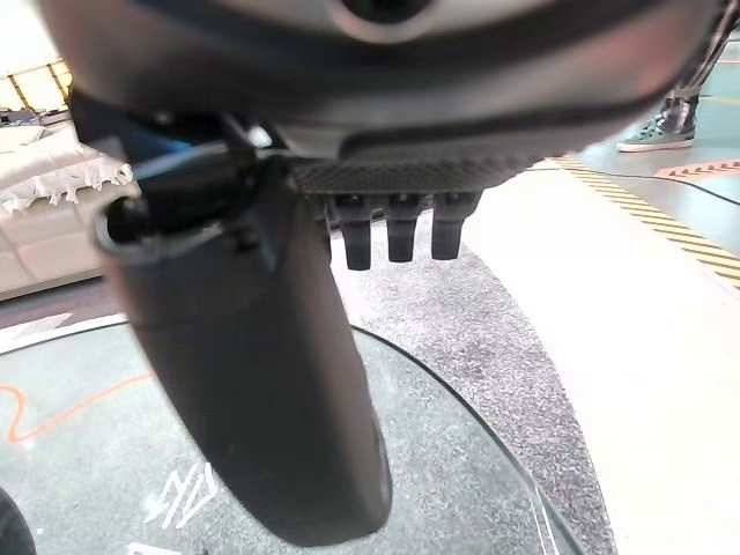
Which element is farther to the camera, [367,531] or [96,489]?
[96,489]

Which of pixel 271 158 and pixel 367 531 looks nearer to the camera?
pixel 271 158

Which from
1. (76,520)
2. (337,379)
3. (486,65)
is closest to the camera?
(486,65)

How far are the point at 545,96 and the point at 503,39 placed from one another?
1.0cm

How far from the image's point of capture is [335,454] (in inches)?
2.60

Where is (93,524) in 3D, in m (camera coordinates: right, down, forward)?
(-0.137, 0.116, 0.168)

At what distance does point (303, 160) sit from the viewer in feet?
0.18

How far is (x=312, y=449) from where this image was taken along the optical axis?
0.207 ft

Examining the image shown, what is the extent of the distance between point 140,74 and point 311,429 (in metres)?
0.06

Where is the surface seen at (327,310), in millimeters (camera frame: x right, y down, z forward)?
(-8, 4, 63)

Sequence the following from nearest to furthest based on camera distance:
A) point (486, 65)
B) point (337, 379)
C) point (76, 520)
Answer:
point (486, 65) < point (337, 379) < point (76, 520)

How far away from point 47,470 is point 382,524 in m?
0.25

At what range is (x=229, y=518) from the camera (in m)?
0.19

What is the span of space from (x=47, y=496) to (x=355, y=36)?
256mm

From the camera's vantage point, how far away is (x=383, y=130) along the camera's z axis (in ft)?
0.17

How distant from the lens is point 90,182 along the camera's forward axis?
94.7 cm

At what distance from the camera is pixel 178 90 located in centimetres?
4.3

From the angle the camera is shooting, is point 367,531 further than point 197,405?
Yes

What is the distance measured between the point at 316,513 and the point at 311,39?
80 mm

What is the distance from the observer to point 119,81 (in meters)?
0.04

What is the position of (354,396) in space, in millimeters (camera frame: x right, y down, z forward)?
(-3, 22, 69)

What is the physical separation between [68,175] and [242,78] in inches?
48.43

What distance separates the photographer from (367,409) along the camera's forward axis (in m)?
0.08
